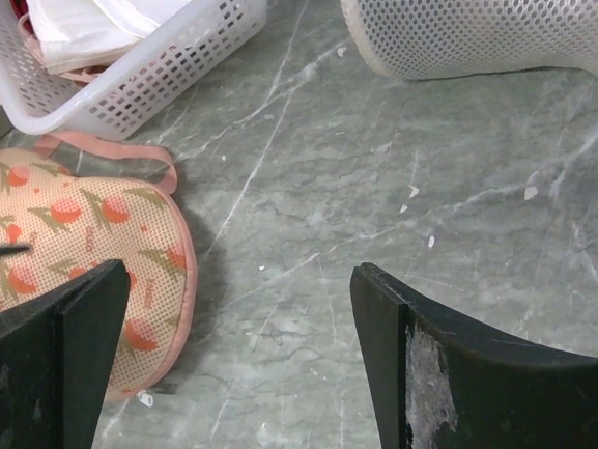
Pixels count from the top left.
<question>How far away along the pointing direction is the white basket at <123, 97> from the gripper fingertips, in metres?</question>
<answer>approximately 0.238 m</answer>
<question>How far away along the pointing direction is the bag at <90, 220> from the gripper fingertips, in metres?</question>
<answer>approximately 0.154 m</answer>
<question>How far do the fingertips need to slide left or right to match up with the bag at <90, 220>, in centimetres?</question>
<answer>13.1 cm left</answer>
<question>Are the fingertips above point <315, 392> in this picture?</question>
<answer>yes</answer>
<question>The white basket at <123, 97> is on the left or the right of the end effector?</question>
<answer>left</answer>
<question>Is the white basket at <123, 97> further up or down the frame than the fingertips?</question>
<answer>up</answer>
